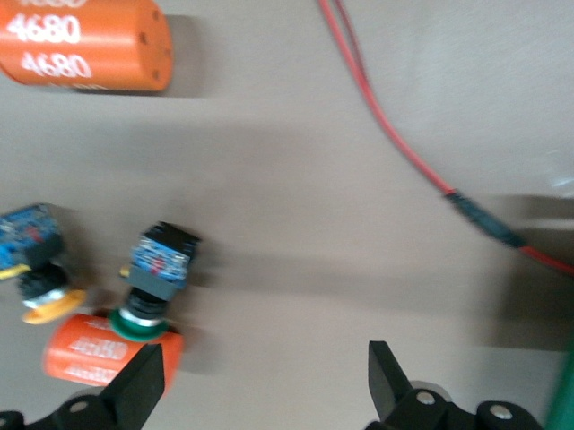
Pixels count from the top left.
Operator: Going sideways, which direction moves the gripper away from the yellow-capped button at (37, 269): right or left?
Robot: Right
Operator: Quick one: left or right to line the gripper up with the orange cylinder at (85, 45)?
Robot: Left
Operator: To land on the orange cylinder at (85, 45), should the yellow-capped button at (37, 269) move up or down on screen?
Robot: Up
